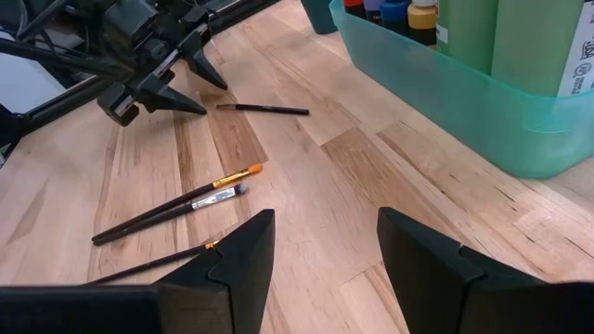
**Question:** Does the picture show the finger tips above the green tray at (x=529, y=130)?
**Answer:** No

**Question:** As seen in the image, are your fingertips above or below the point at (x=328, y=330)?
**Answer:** Above

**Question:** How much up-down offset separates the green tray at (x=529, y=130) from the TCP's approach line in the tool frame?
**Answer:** Up: 2.1 cm

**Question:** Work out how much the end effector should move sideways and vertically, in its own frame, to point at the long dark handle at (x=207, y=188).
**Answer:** Left: 9.8 cm, down: 5.9 cm

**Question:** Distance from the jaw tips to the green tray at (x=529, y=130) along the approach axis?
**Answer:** Approximately 5.1 cm

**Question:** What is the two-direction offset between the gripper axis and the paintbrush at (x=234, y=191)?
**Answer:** Left: 7.0 cm, down: 5.5 cm

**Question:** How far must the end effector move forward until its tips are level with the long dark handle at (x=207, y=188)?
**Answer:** Approximately 15.4 cm

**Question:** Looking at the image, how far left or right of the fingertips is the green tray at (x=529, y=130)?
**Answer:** Right: 10.3 cm

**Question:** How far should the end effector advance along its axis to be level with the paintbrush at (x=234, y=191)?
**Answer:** Approximately 14.0 cm

